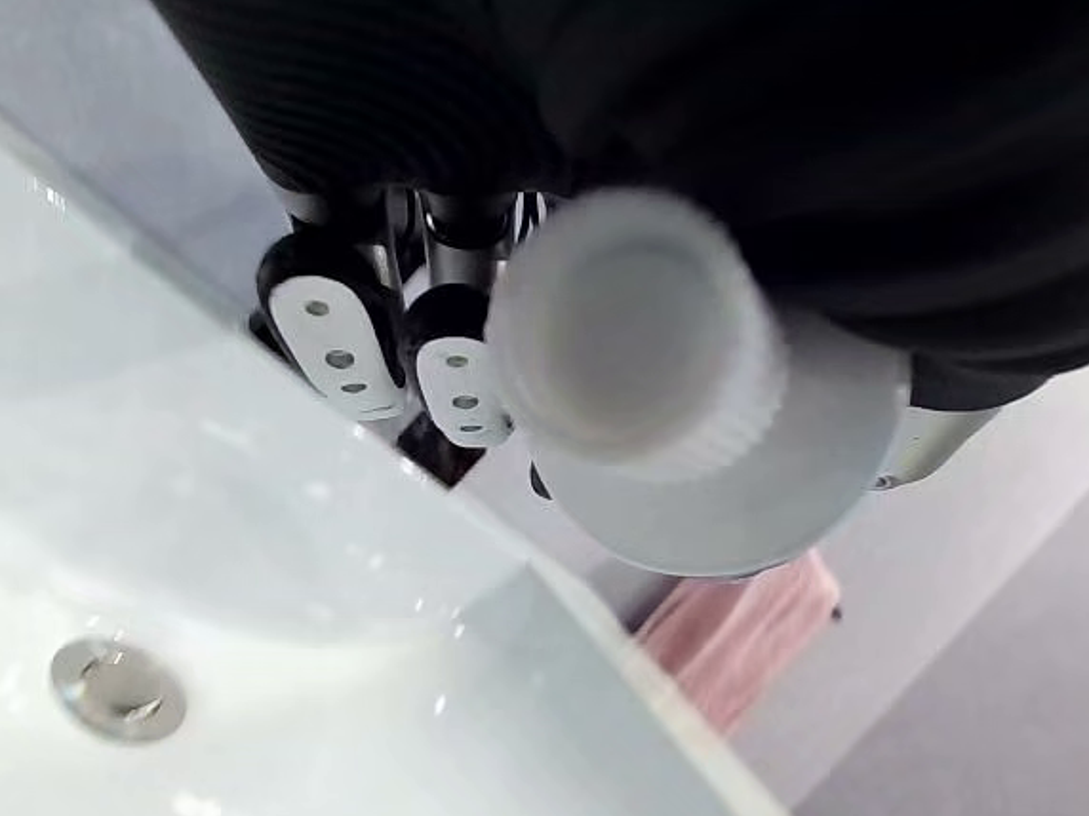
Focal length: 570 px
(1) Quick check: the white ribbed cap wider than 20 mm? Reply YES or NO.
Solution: YES
